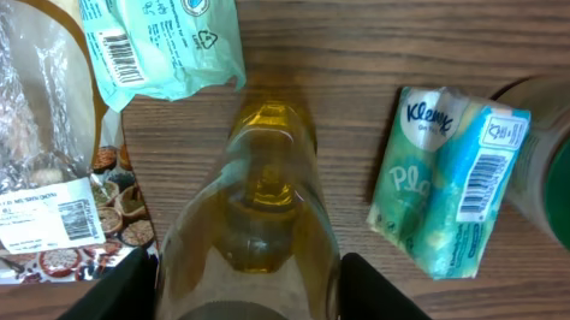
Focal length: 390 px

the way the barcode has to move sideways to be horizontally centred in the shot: left.
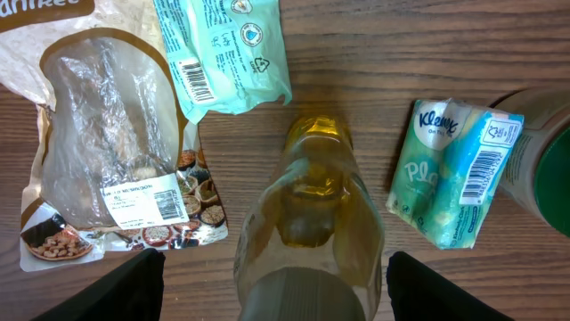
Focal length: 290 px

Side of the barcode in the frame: left.
